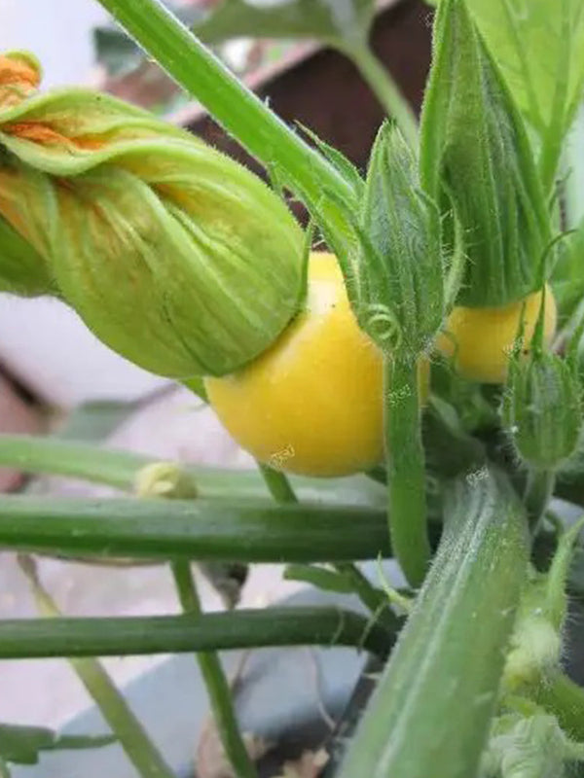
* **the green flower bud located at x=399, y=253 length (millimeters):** 45
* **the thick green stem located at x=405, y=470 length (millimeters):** 49
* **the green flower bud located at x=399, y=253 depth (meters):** 0.409
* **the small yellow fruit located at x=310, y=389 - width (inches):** 1.9
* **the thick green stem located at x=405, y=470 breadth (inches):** 0.3
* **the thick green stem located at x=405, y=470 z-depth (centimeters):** 45.9
